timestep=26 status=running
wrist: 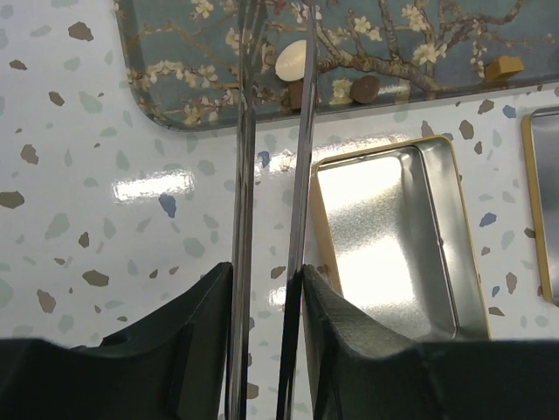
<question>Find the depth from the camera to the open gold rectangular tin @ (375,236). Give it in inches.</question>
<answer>12.2 in</answer>
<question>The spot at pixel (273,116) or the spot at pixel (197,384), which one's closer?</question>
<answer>the spot at pixel (197,384)</answer>
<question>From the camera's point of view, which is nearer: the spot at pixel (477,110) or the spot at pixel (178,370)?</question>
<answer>the spot at pixel (178,370)</answer>
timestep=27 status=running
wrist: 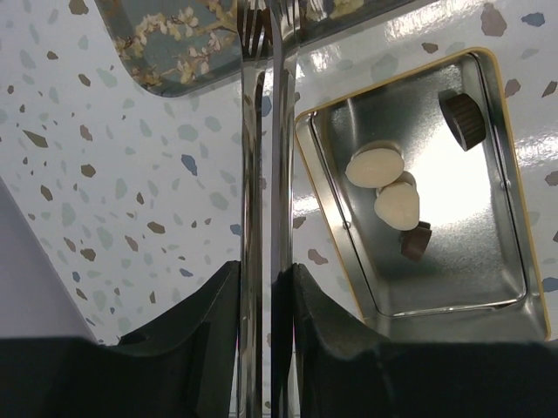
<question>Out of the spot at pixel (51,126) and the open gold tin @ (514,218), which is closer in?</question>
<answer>the open gold tin @ (514,218)</answer>
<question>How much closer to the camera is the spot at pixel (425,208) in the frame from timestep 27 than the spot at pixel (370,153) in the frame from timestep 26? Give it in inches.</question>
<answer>2.2 in</answer>
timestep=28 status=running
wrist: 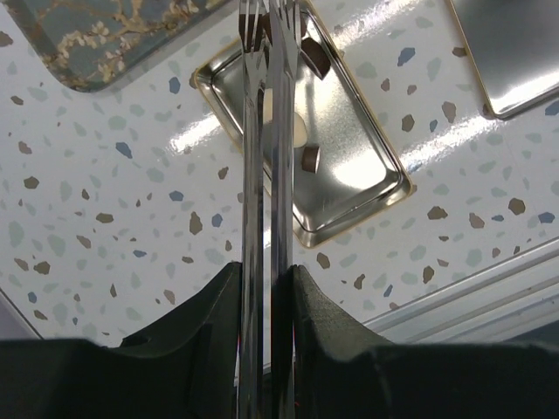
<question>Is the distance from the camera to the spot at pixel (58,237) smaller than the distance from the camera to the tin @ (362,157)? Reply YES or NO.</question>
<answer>NO</answer>
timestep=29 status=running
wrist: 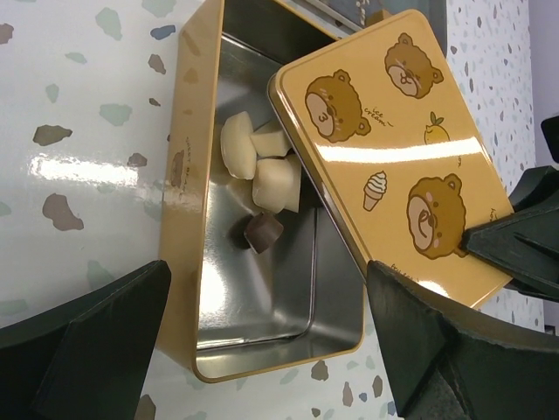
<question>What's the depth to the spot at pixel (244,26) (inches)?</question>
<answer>8.0 in</answer>
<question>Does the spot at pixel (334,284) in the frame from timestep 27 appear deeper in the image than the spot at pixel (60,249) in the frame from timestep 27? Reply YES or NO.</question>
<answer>NO</answer>
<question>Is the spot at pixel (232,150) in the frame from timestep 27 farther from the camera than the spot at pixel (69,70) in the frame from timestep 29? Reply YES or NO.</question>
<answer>YES</answer>
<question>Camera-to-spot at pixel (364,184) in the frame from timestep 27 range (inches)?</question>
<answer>9.5 in</answer>
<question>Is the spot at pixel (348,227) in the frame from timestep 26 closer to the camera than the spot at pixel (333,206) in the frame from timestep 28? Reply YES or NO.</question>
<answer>YES</answer>
